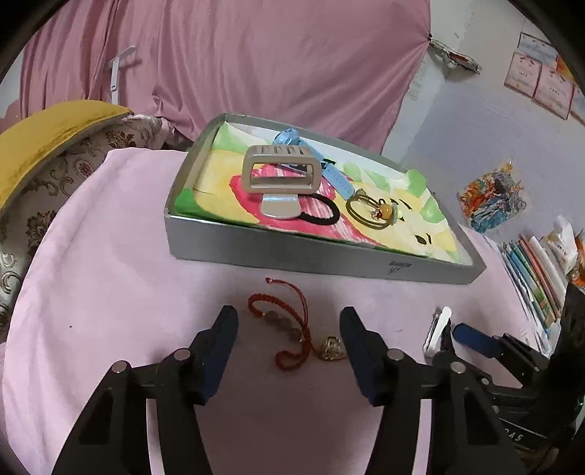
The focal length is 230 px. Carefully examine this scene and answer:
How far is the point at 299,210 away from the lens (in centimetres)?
17.9

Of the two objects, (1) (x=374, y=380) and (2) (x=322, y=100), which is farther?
(2) (x=322, y=100)

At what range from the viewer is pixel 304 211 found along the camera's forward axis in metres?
0.20

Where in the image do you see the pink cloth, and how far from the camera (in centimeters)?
(110, 274), 11.0 centimeters

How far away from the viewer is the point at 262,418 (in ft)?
0.30

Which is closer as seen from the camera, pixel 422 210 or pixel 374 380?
pixel 374 380

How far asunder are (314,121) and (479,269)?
1.10 metres

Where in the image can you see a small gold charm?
[332,349]

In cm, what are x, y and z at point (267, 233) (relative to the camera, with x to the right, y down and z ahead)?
(-1.2, -1.2, 12.2)

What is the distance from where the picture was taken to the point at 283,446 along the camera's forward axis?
0.08 meters

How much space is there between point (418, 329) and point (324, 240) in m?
0.12

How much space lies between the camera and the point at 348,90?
0.89m

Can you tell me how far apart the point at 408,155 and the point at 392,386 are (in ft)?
4.99

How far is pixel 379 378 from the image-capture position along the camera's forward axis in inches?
2.63

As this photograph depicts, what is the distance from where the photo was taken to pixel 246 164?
5.99 inches

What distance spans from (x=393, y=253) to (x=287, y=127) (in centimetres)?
25.3

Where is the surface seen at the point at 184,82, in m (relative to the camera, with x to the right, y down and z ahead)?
(-0.508, -0.836, 0.764)

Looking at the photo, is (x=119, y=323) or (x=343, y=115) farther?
(x=343, y=115)

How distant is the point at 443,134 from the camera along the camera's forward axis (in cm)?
91.7

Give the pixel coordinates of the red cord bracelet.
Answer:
(289, 329)
